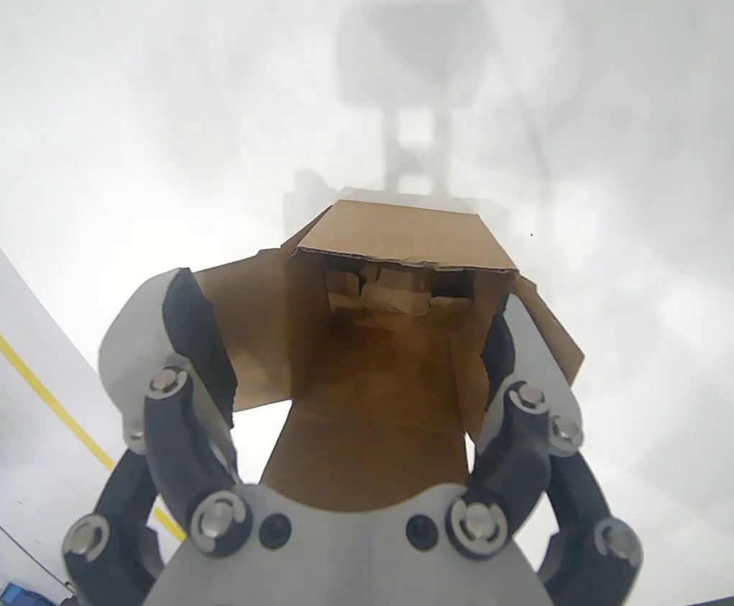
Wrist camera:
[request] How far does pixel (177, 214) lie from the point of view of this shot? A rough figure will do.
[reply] 213 millimeters.
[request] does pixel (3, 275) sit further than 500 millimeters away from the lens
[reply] Yes.
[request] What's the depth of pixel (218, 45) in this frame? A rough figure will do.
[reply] 166 millimeters.
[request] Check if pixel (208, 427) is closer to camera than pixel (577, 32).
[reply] Yes.
